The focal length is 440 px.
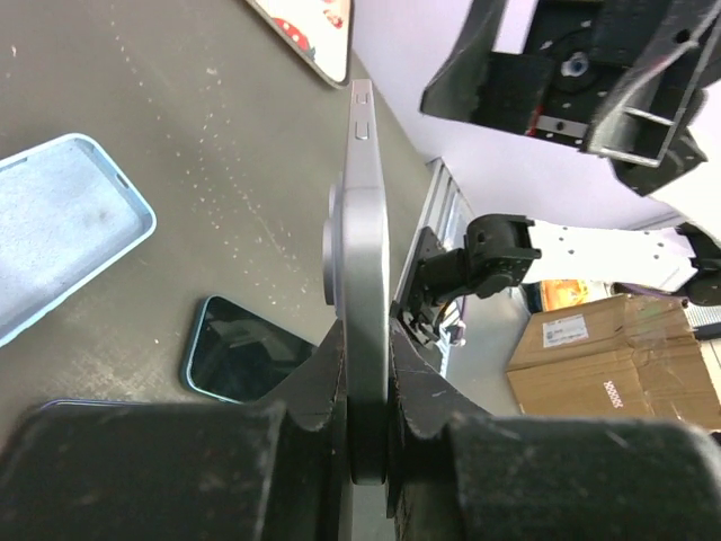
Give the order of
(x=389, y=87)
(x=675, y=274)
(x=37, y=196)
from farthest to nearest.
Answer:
(x=389, y=87) → (x=675, y=274) → (x=37, y=196)

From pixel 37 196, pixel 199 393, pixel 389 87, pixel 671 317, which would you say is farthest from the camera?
pixel 389 87

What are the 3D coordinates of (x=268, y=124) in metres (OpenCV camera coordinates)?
(-0.099, -0.149, 0.447)

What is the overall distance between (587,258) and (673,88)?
299 mm

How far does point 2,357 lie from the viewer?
0.22 meters

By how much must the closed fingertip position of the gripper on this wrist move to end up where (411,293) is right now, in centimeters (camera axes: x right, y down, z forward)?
(5.7, 0.9, 41.0)

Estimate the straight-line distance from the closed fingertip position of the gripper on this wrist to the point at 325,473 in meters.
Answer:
0.09

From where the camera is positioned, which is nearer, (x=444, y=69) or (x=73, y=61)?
(x=444, y=69)

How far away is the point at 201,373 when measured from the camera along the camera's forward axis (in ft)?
0.96

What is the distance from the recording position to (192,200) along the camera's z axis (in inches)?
13.46

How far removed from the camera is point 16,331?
0.22 metres

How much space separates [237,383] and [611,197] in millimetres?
759

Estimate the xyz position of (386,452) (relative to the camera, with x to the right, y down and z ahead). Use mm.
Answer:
(4, 37, 89)

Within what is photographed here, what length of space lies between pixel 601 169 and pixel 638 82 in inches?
25.09

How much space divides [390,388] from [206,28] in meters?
0.44

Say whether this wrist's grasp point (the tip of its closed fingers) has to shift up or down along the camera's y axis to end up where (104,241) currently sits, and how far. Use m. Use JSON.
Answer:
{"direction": "up", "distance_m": 0.038}

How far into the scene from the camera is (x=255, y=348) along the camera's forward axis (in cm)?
33.5

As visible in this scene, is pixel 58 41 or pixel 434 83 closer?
pixel 434 83

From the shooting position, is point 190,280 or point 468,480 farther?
point 190,280

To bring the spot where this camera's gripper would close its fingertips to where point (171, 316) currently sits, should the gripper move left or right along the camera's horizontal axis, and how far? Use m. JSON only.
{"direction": "left", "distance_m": 0.133}

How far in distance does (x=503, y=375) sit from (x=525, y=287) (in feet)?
1.08

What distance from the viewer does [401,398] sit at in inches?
3.18

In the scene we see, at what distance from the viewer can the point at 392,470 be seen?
9.4cm

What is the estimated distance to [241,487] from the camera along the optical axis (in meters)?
0.04

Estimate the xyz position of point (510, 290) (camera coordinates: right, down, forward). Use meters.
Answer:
(0.303, 0.040, 0.921)

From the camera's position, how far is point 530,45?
0.30m

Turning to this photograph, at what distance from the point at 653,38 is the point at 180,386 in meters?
0.34
